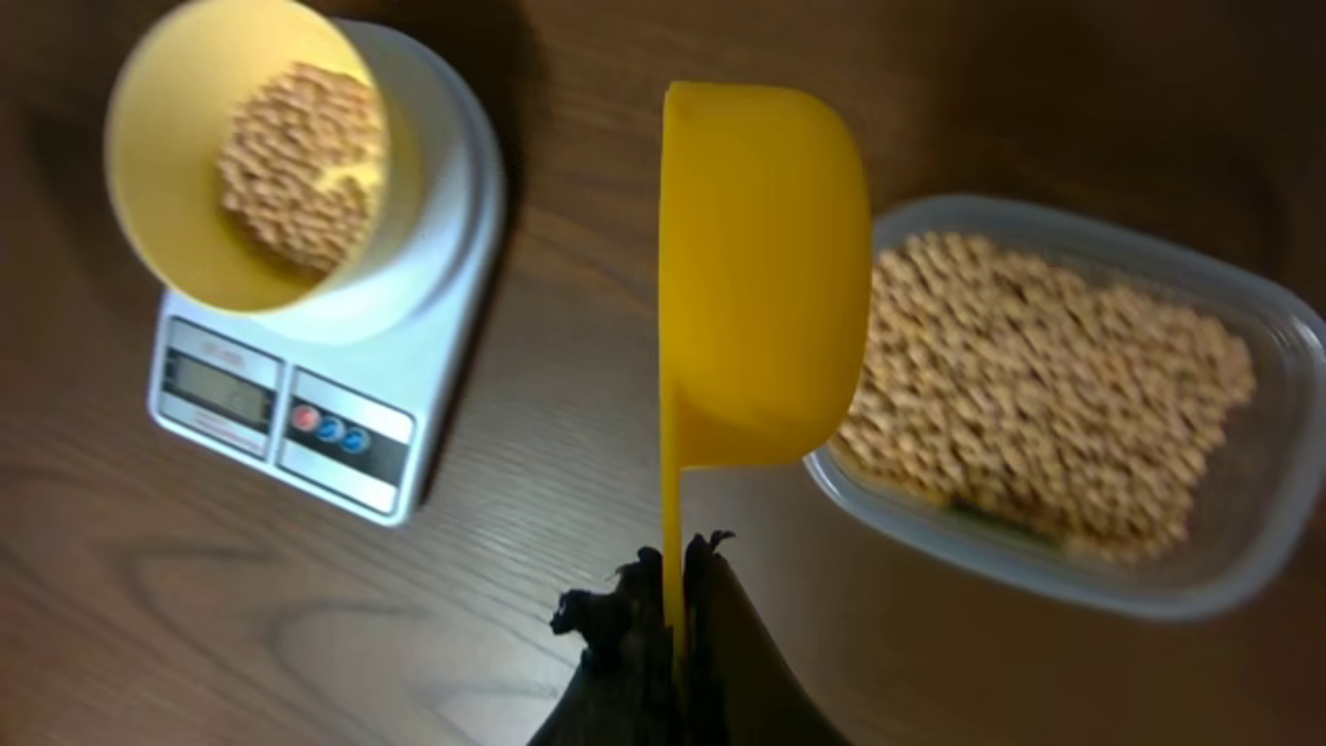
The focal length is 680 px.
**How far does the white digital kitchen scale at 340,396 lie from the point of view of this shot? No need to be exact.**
318 mm

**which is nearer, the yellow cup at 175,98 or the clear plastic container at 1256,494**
the clear plastic container

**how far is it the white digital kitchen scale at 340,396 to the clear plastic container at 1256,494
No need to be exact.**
362 mm

